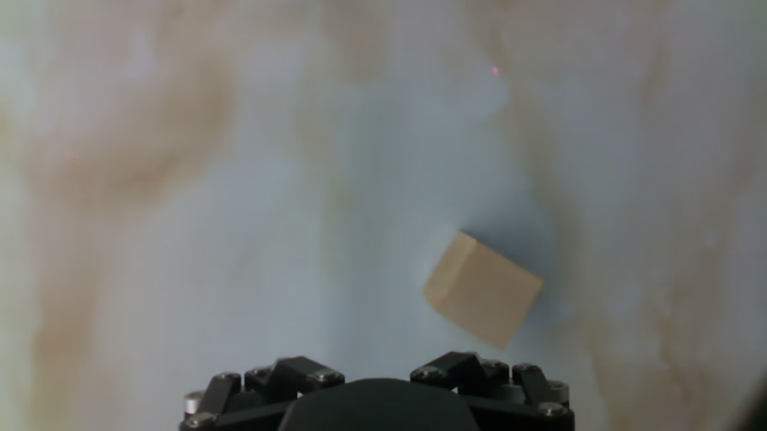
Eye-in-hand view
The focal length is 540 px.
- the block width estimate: 76 mm
